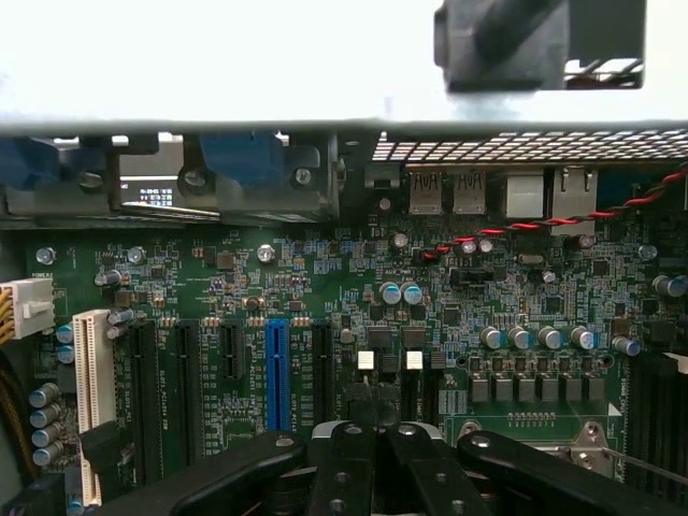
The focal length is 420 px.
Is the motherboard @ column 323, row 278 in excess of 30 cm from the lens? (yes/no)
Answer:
No
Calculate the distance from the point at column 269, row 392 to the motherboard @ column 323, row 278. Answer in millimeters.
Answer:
56 mm
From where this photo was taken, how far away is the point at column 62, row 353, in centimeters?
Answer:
18.6 cm
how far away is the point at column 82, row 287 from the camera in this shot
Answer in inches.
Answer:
7.6 in
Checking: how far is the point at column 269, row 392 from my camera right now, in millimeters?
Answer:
190 mm
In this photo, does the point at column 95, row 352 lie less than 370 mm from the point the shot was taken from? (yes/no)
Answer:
Yes
